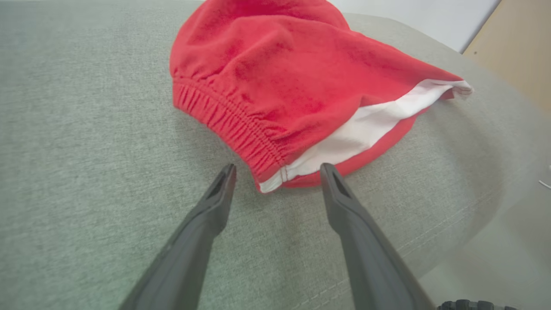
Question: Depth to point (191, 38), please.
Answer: 4.6 inches

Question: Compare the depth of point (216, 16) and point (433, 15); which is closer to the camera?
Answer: point (216, 16)

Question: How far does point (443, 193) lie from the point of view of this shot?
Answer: 7.2 inches

